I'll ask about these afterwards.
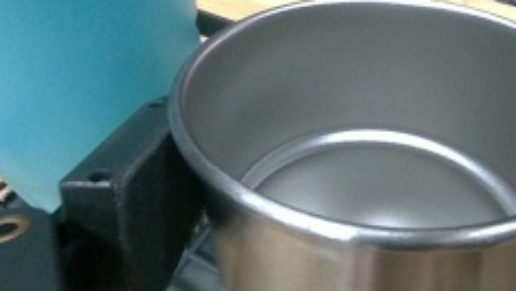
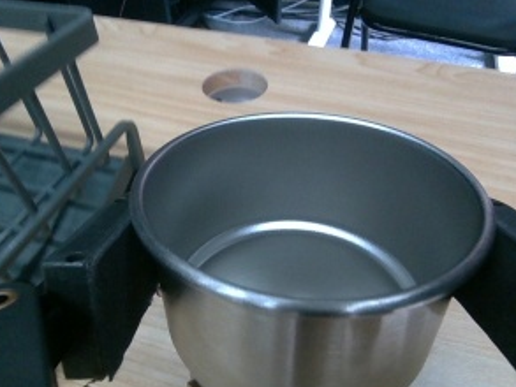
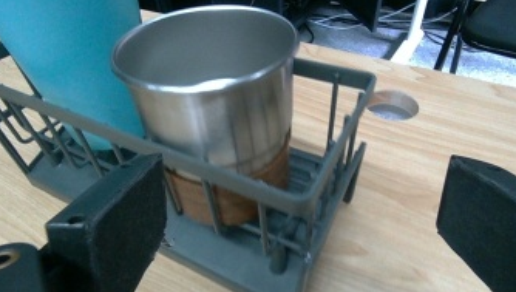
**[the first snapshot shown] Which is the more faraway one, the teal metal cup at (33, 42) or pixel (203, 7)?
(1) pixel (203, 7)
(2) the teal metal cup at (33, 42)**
1

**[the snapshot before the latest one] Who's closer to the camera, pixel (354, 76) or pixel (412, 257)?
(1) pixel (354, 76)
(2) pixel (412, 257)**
2

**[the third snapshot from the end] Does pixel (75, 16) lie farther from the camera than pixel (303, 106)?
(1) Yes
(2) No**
2

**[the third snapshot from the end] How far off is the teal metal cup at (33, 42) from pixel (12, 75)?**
0.010 m.

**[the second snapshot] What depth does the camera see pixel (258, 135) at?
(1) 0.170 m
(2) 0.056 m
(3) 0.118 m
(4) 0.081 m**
3

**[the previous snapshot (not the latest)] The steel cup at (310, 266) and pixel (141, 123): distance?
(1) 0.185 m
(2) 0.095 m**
1

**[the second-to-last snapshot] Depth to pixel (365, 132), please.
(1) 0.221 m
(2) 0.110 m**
2

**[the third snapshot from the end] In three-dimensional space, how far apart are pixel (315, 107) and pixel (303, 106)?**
0.004 m.

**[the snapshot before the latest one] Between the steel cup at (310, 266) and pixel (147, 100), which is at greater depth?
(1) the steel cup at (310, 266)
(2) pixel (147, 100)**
2

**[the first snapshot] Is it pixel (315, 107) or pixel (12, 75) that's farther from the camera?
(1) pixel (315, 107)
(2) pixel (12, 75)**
1

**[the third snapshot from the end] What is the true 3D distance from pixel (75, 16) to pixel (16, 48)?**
0.012 m.

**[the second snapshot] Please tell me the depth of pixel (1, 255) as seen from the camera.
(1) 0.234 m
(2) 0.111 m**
2

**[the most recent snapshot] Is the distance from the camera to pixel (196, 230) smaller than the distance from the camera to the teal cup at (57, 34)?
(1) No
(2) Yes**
1

